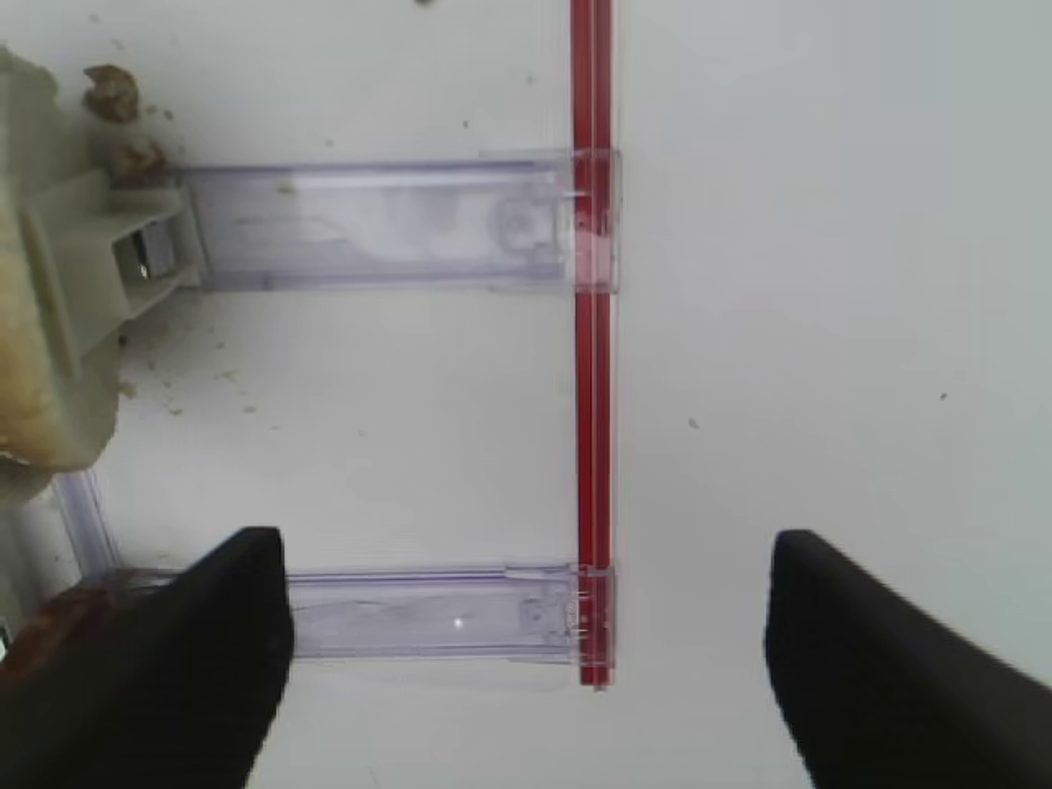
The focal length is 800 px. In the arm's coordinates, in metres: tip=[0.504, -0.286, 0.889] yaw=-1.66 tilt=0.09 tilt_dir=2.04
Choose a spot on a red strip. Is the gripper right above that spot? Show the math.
Red strip: at (590, 329)
Going straight down, the gripper lands at: (561, 308)
Offset right in the image: about 0.009 m
Offset up in the image: about -0.006 m
Image right, in the arm's axes = (cos(yaw), sin(yaw)) = (cos(-1.66), sin(-1.66)) = (-0.089, -0.996)
Image up, in the arm's axes = (-sin(yaw), cos(yaw)) = (0.996, -0.089)
Move = offset right * image right + offset up * image up = 0.009 * (-0.089, -0.996) + (-0.006) * (0.996, -0.089) = (-0.007, -0.008) m
Goal = tip + move = (0.504, -0.286) + (-0.007, -0.008) = (0.497, -0.294) m
Length of the move = sqrt((-0.007)^2 + (-0.008)^2) = 0.011 m
Lined up (within 0.02 m)? 0.011 < 0.02, so yes
